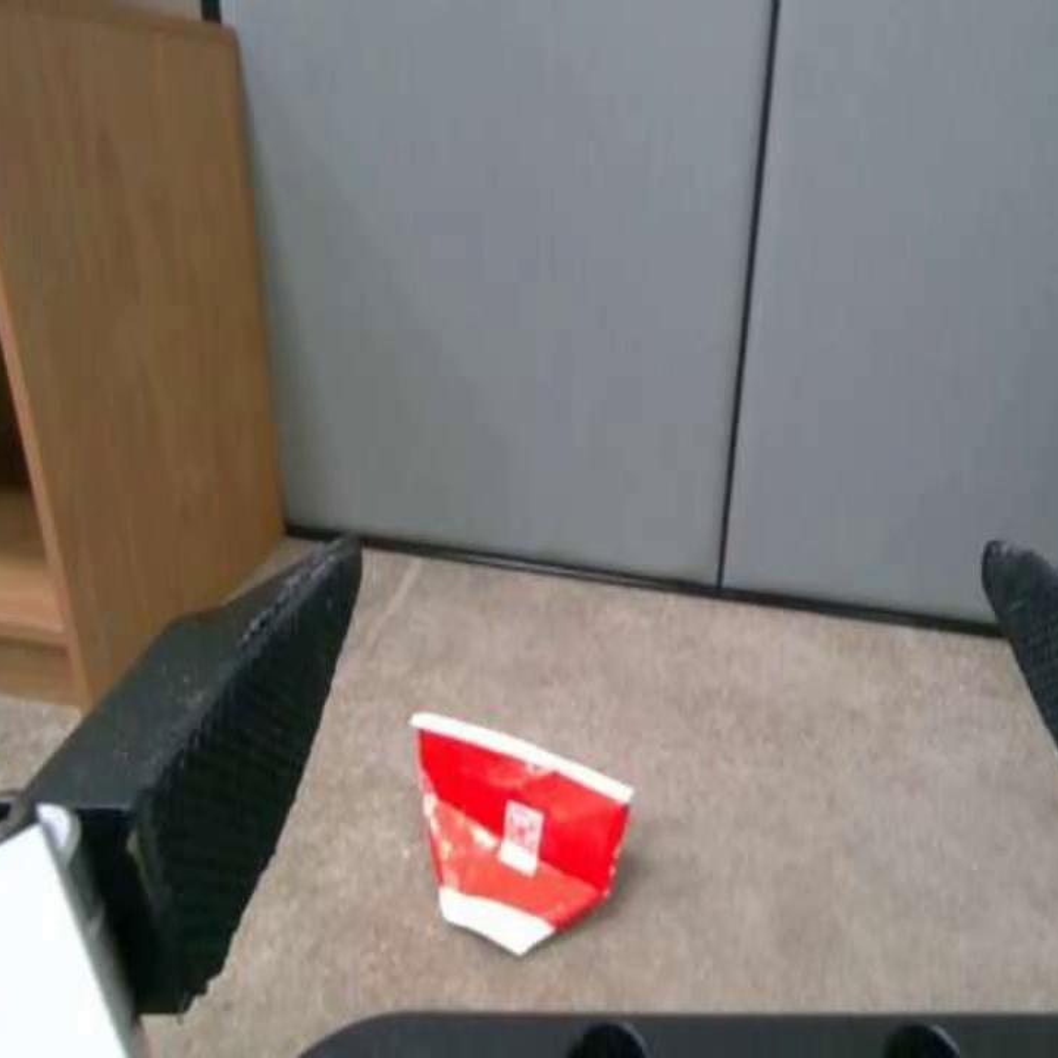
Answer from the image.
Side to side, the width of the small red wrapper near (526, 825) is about 14.0 cm.
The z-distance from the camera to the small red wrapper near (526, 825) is 51.4 cm.
